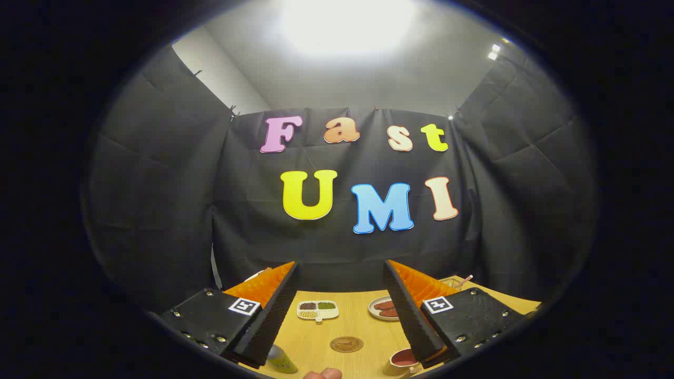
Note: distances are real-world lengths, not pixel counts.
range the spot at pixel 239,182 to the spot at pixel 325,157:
21 inches
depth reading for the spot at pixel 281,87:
73 inches
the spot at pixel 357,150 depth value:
37 inches
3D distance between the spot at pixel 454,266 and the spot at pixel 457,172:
26 inches
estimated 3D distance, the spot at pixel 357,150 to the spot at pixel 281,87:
78 inches
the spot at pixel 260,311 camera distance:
3 inches
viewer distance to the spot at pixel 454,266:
31 inches
